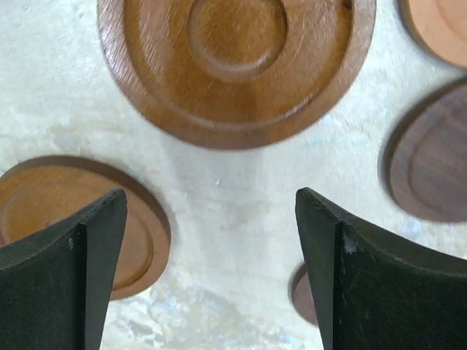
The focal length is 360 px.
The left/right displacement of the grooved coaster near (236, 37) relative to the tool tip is 11 millimeters to the right.
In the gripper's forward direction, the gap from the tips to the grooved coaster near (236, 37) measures 49 millimeters.
